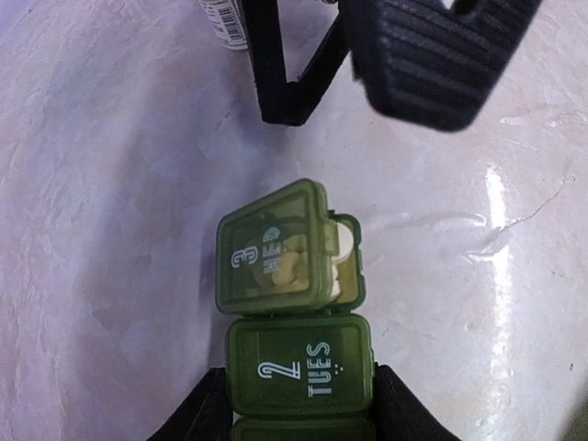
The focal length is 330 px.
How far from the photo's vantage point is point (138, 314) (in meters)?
0.118

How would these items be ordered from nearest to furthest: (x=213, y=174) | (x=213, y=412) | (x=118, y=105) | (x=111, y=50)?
(x=213, y=412) < (x=213, y=174) < (x=118, y=105) < (x=111, y=50)

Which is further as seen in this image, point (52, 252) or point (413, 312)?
point (52, 252)

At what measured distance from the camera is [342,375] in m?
0.078

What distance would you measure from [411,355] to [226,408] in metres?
0.063

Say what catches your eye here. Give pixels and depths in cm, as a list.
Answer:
- containers (299, 367): 8.0 cm
- WED lid (274, 262): 8.2 cm

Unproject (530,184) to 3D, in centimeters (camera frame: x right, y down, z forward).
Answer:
(9.9, -1.6, 11.1)

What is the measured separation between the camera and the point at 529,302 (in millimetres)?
97

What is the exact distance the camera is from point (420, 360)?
9.8 cm

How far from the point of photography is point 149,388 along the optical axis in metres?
0.108

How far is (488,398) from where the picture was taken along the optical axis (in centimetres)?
8.9

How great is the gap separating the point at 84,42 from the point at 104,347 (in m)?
0.232

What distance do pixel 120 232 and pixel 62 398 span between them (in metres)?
0.088

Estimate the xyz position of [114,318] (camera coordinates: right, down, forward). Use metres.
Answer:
(-0.077, 0.041, 0.119)

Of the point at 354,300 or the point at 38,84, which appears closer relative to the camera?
the point at 354,300

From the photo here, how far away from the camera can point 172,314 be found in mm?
116

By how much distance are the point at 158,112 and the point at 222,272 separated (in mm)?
104

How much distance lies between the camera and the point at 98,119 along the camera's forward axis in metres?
0.158
